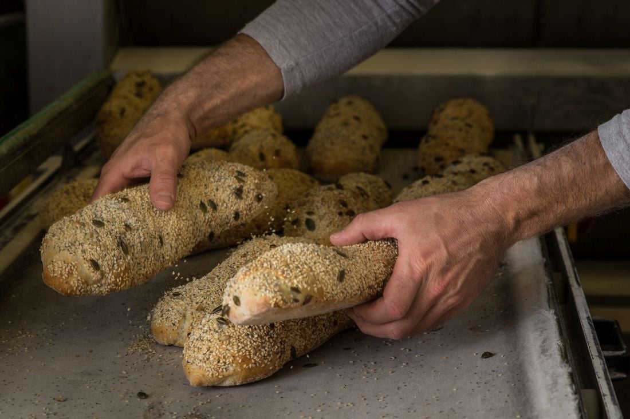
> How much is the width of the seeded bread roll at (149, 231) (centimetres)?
8.4 cm
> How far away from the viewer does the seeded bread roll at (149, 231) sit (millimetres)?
I'd estimate 1062 mm.
